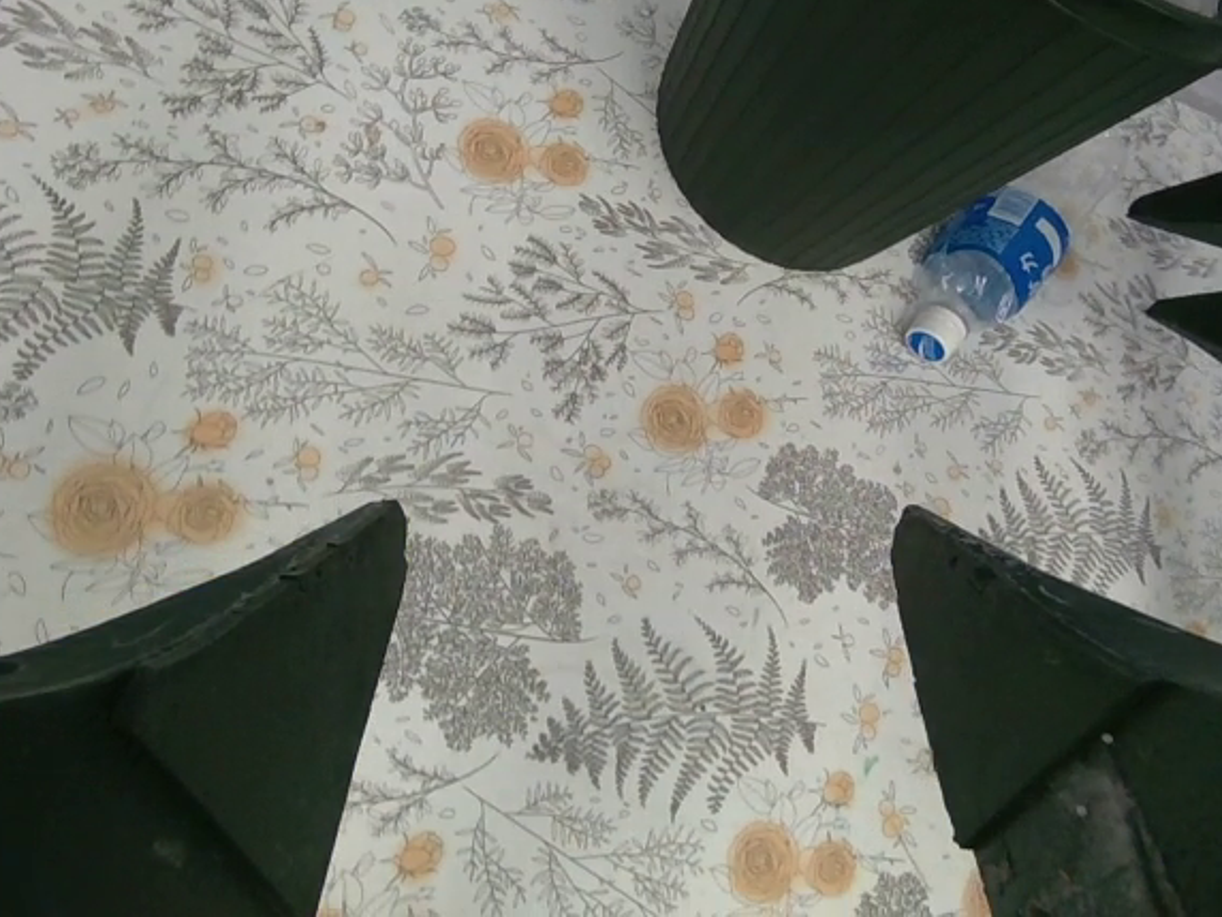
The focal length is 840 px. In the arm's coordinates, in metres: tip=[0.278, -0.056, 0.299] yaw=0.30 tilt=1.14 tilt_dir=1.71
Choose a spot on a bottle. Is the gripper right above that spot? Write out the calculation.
Bottle: at (990, 255)
Where the gripper would land: (463, 586)
Offset right in the image ≈ 0.298 m
Offset up in the image ≈ 0.202 m
Image right, in the arm's axes = (cos(yaw), sin(yaw)) = (cos(0.30), sin(0.30)) = (0.955, 0.296)
Image up, in the arm's axes = (-sin(yaw), cos(yaw)) = (-0.296, 0.955)
Move = offset right · image right + offset up · image up = 0.298 · (0.955, 0.296) + 0.202 · (-0.296, 0.955) = (0.225, 0.281) m
Target = tip + move = (0.278, -0.056) + (0.225, 0.281) = (0.503, 0.225) m
Distance to move = √(0.225² + 0.281²) = 0.360 m
Lined up (within 0.02 m)? 0.360 ≥ 0.02, so no
